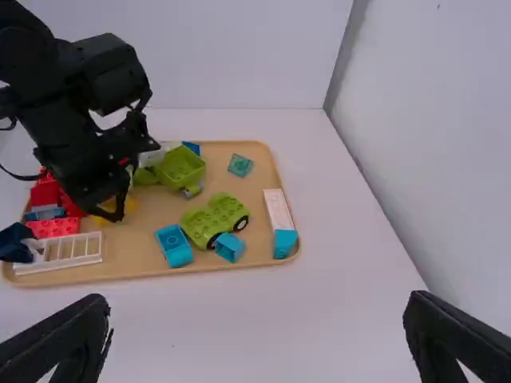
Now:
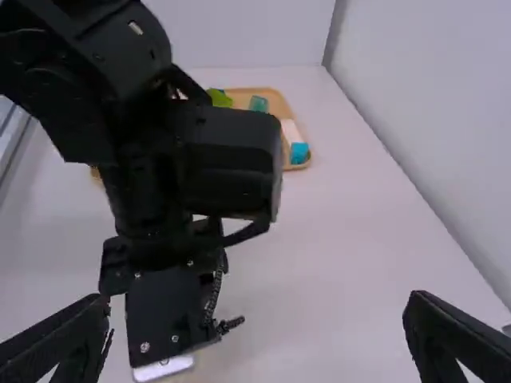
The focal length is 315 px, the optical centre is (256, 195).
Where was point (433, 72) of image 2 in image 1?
[463, 152]
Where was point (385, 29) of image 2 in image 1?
[400, 83]
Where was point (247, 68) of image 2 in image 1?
[234, 111]
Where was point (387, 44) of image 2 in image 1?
[402, 102]
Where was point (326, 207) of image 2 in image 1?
[314, 328]
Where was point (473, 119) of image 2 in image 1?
out of view
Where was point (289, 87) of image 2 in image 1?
[281, 139]
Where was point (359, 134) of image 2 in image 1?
[363, 209]
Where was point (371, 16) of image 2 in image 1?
[383, 65]
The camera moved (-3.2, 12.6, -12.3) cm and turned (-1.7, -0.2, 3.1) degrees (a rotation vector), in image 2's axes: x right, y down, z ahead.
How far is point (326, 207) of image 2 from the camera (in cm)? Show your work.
Same point in image 1: (314, 328)
Lens distortion: small
Without the rotation = (314, 328) rotated by (1.7, 0.2, -3.1) degrees = (321, 314)
Parallax in y = 314 - 207 = 107 px
Pixels from centre = 314 - 195 = 119 px
Depth = (focal length * move down - pixels from centre * move ahead) / parallax = (315 * 12.6 - 119 * (-12.3)) / 107 = (3969 - (-1463.7)) / 107 = 5432.7 / 107 = 50.8 cm
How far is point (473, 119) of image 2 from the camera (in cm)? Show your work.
Same point in image 1: out of view, so can't triangulate
Depth ~ 45.9 cm
